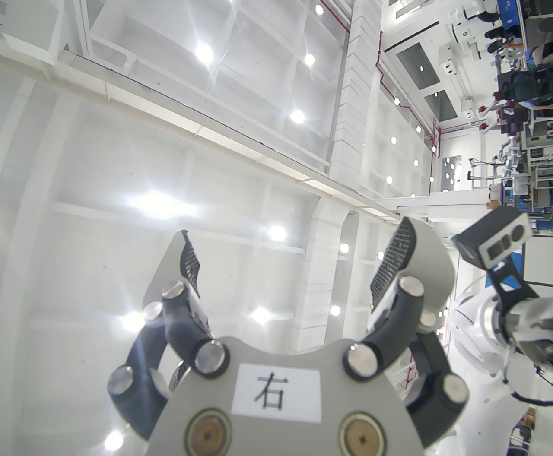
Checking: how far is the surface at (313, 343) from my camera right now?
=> I'd say 312.9 cm.
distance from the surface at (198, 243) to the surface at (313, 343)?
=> ~240.7 cm
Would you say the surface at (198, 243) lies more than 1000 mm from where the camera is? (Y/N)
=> Y
